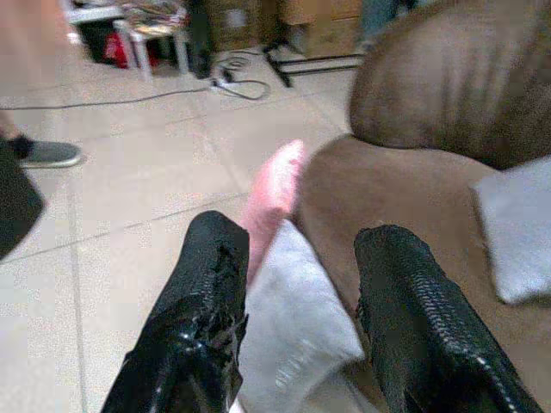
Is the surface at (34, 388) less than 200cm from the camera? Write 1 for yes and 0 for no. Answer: 1
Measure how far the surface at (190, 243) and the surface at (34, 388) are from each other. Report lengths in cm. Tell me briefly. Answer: Measured point to point, the surface at (190, 243) and the surface at (34, 388) are 100.7cm apart.
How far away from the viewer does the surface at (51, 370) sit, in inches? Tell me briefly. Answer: Measured from the camera, the surface at (51, 370) is 33.2in away.
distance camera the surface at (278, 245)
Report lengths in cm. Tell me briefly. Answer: From the viewpoint of this photo, the surface at (278, 245) is 64.8cm away.
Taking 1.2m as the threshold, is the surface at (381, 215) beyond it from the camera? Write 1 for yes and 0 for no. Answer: 0
